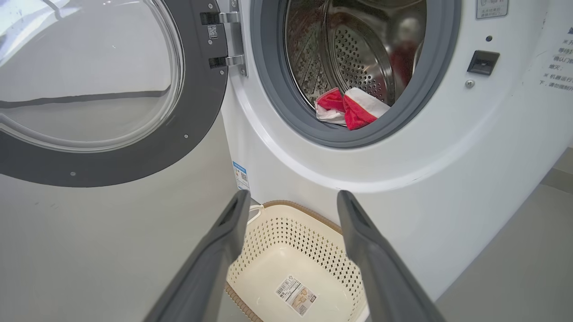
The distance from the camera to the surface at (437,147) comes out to 0.28 metres.
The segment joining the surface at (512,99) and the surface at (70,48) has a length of 0.56 metres.
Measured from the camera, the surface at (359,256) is 0.08 metres away.
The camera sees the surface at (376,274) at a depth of 0.07 metres.
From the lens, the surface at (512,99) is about 0.20 metres away.
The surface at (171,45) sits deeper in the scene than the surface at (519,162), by 0.15 metres.
